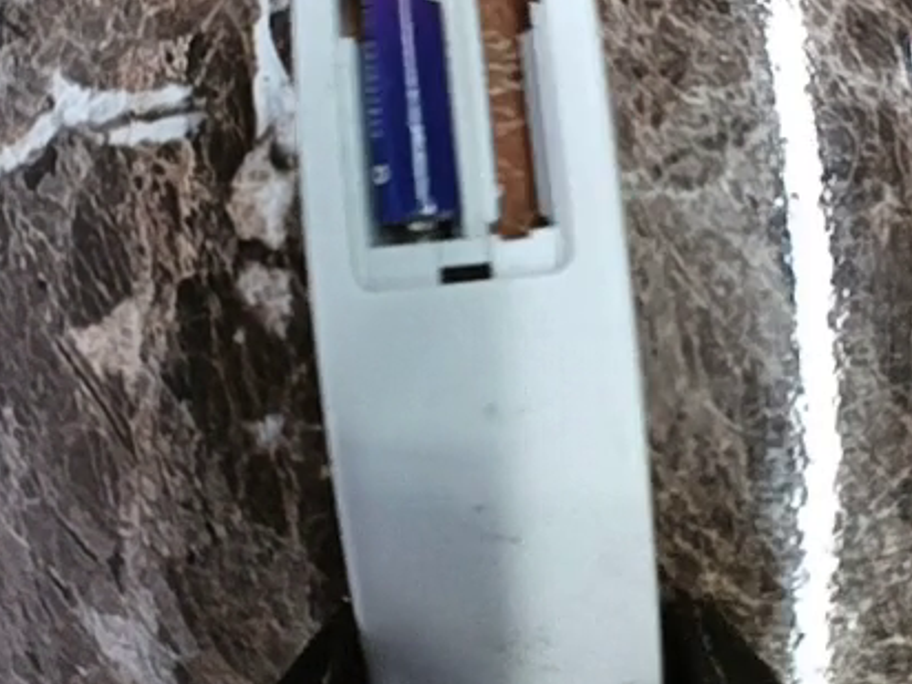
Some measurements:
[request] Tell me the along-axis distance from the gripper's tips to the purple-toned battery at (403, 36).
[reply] Roughly 2.5 cm ahead of the tips.
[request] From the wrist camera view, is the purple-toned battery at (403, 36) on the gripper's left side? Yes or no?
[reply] Yes.
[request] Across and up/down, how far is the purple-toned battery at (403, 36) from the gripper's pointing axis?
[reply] It's 1.4 cm left and 7.3 cm up in the gripper's frame.
